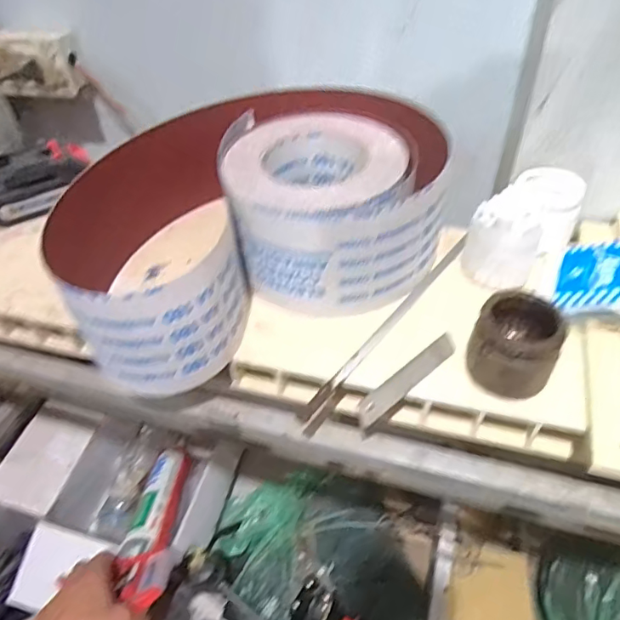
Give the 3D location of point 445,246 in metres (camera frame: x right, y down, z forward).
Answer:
(0.123, -0.058, 0.472)

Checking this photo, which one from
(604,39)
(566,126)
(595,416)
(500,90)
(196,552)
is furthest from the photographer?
(196,552)

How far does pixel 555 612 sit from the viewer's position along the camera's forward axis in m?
0.639

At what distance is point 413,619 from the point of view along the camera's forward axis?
0.629 metres

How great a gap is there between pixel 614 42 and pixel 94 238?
0.424 metres

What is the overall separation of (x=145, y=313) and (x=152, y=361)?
1.85 inches

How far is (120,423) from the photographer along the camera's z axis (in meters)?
0.830

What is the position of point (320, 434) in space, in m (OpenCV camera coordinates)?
(0.008, 0.094, 0.393)

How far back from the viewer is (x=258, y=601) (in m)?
0.672

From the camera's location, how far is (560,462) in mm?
363

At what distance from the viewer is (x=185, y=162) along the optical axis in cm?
46.2

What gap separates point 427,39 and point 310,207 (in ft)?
0.957

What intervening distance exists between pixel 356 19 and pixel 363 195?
27.9cm

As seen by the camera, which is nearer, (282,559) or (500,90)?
(500,90)

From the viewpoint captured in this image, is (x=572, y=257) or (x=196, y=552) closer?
(x=572, y=257)

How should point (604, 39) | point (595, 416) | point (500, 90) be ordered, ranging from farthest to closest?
point (500, 90)
point (604, 39)
point (595, 416)

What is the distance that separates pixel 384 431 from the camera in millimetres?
387

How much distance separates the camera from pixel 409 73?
0.547 meters

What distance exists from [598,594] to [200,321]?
571 mm

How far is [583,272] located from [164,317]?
0.308 m

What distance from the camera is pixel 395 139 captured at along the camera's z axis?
0.410m

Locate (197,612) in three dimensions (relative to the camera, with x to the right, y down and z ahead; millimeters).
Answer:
(-154, 417, 711)

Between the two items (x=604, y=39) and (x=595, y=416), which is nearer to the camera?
(x=595, y=416)
